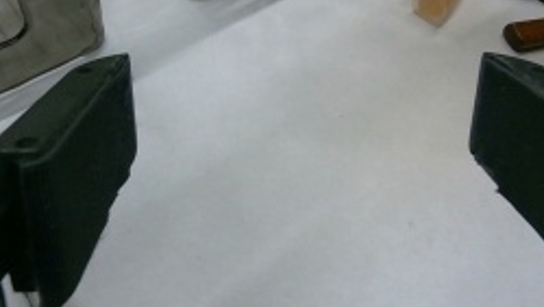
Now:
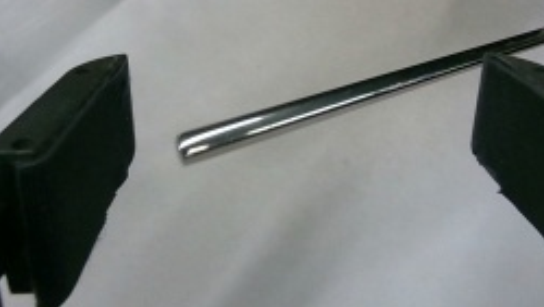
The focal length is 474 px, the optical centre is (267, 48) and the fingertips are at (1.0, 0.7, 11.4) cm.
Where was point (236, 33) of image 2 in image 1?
[324, 81]
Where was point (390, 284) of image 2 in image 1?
out of view
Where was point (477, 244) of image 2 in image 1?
out of view
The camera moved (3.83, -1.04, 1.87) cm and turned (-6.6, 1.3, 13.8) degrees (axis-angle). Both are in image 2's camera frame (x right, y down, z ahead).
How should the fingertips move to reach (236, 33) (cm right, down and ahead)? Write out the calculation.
Match in image 1: (324, 81)
Lens distortion: small
Without the rotation = (324, 81) rotated by (6.6, -1.3, -13.8) degrees = (313, 14)
Parallax in x = 313 - 236 = 77 px
Pixels from centre = 313 - 267 = 46 px
Depth = (focal length · move right - pixels from centre · move ahead) / parallax = (474 · 3.83 - 46 · 1.87) / 77 = (1815.42 - 86.02) / 77 = 1729.4 / 77 = 22.5 cm
Right of the camera = (x - centre x) · depth / focal length = (236 - 267) · 22.5 / 474 = -1.5 cm
Down from the camera = (y - centre y) · depth / focal length = (33 - 48) · 22.5 / 474 = -0.7 cm
Offset = (right, down, depth) - fingertips = (-1.5, -0.7, 22.5) - (1.0, 0.7, 11.4) = (-2.5, -1.4, 11.1) cm
Is that point where the fingertips would close? no
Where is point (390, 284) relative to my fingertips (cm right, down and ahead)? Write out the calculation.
Match in image 1: out of view, so can't triangulate
Estimated depth ≈ 16.6 cm
Right of the camera = (x - centre x) · depth / focal length = (390 - 267) · 16.6 / 474 = 4.3 cm
Down from the camera = (y - centre y) · depth / focal length = (284 - 48) · 16.6 / 474 = 8.3 cm
Offset = (right, down, depth) - fingertips = (4.3, 8.3, 16.6) - (1.0, 0.7, 11.4) = (3.3, 7.6, 5.2) cm
Is that point where the fingertips would close? no
